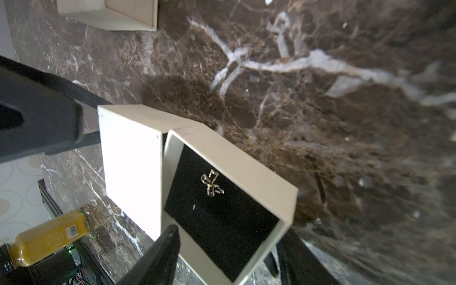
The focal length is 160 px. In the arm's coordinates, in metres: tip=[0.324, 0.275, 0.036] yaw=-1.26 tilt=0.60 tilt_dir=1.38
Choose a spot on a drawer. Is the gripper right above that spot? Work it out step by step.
Drawer: pixel (234, 154)
Where the gripper would land: (245, 211)
Gap right in the image: about -0.003 m
Gap up in the image: about 0.042 m
Image right, in the arm's axes = (cos(yaw), sin(yaw)) = (cos(-1.26), sin(-1.26)) = (0.306, -0.952)
Image up, in the arm's axes = (-sin(yaw), cos(yaw)) = (0.952, 0.306)
Move = gap right * image right + gap up * image up = -0.003 * (0.306, -0.952) + 0.042 * (0.952, 0.306) = (0.039, 0.016) m
New position = tip + move = (0.324, 0.275) + (0.039, 0.016) = (0.363, 0.291) m
Distance to move = sqrt(0.039^2 + 0.016^2) = 0.042 m
Lined up (within 0.02 m)? 0.042 >= 0.02, so no
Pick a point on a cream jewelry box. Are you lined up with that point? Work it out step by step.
Cream jewelry box: pixel (130, 173)
Where the gripper would land: (245, 211)
Gap right in the image: about -0.076 m
Gap up in the image: about 0.023 m
Image right, in the arm's axes = (cos(yaw), sin(yaw)) = (cos(-1.26), sin(-1.26)) = (0.306, -0.952)
Image up, in the arm's axes = (-sin(yaw), cos(yaw)) = (0.952, 0.306)
Move = gap right * image right + gap up * image up = -0.076 * (0.306, -0.952) + 0.023 * (0.952, 0.306) = (-0.001, 0.079) m
New position = tip + move = (0.324, 0.275) + (-0.001, 0.079) = (0.323, 0.354) m
Distance to move = sqrt((-0.001)^2 + 0.079^2) = 0.079 m
Lined up (within 0.02 m)? 0.079 >= 0.02, so no
